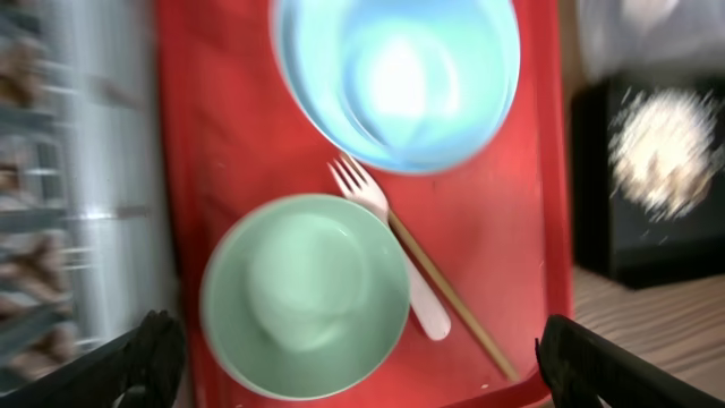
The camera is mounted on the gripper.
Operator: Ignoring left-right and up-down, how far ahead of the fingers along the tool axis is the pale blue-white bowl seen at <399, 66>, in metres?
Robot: 0.218 metres ahead.
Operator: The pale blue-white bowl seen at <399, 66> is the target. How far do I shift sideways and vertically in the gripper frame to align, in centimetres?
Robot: Move the gripper 2.7 centimetres right and 4.5 centimetres up.
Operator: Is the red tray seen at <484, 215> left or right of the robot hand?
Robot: Right, I think.
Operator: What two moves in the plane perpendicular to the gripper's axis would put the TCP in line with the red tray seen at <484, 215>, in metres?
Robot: Aligning the claw with the red tray seen at <484, 215> in the gripper's own frame takes 0.099 metres right and 0.067 metres down.
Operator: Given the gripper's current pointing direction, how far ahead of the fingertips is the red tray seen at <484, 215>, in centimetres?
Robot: 19.4 centimetres more.
